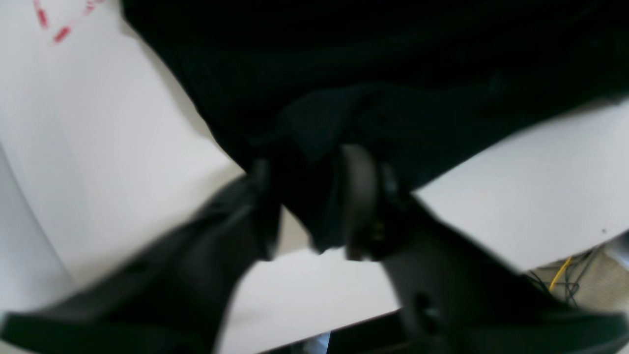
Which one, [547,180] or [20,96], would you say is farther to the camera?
[20,96]

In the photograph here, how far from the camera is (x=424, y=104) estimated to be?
162 mm

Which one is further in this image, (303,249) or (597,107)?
(303,249)

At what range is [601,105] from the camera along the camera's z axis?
6.29 inches

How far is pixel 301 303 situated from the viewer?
25.0cm

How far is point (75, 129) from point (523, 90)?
0.389m

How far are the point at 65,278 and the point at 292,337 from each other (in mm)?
288

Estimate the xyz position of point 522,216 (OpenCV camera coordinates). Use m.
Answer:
(0.145, 0.026, 0.190)

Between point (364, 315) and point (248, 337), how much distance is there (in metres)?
0.129

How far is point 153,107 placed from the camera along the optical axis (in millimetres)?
244

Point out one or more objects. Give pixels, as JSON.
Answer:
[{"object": "t-shirt", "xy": [392, 73]}]

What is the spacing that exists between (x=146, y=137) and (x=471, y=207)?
29.0 centimetres

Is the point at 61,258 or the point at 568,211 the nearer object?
the point at 568,211

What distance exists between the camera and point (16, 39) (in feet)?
0.858

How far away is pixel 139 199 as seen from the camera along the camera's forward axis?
0.273m

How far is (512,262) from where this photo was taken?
19.8cm

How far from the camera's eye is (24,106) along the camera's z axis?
281 mm

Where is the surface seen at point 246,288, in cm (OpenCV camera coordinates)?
(-7.2, 10.7, 26.3)
